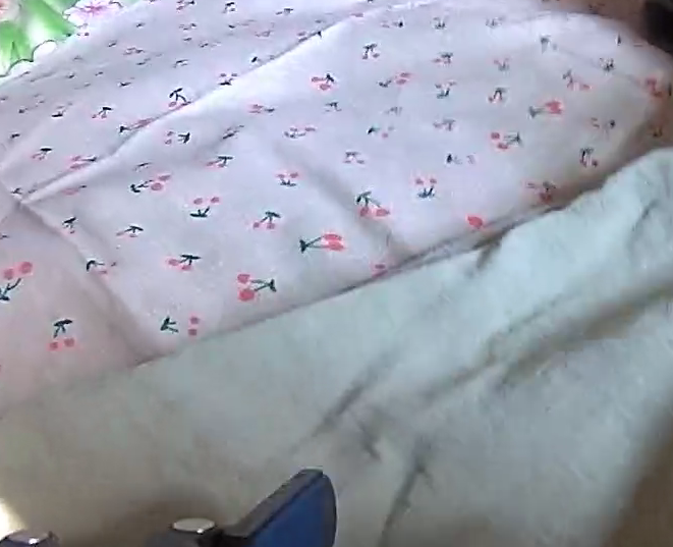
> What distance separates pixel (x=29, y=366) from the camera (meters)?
Maybe 0.257 m.
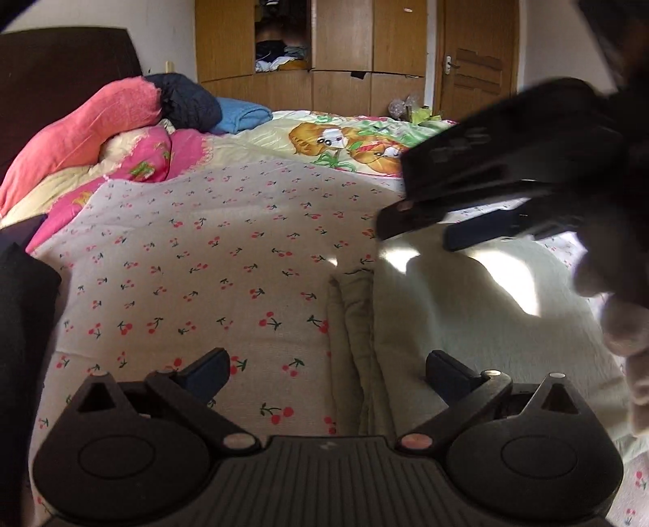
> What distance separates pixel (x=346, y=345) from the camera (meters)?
Maybe 0.186 m.
